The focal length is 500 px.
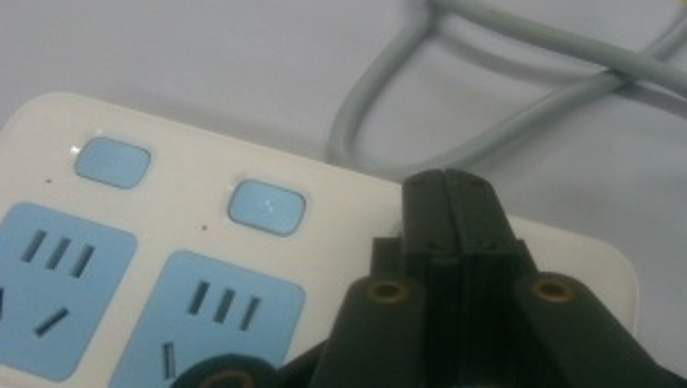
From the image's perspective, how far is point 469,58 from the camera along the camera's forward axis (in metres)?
0.171

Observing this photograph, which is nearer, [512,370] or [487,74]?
[512,370]

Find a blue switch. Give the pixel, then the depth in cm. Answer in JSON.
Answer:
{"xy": [268, 206], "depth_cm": 12.5}

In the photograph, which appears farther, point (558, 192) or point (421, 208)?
point (558, 192)

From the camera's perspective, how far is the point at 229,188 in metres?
0.127

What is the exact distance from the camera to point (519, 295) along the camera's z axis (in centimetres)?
6.9

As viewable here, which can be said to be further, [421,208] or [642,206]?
[642,206]

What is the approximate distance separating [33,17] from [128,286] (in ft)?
0.414

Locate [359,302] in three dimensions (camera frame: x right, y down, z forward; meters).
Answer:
(0.002, 0.015, 0.070)

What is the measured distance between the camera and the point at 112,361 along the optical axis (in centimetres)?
11.5

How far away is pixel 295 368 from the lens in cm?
6.5

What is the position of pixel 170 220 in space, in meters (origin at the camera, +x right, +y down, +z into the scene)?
(-0.041, 0.006, 0.126)

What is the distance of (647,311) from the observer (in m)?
0.137

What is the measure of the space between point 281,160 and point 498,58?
91mm

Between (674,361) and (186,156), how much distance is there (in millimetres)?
145

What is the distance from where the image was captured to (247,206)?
0.125m

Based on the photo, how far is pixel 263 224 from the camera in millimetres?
123
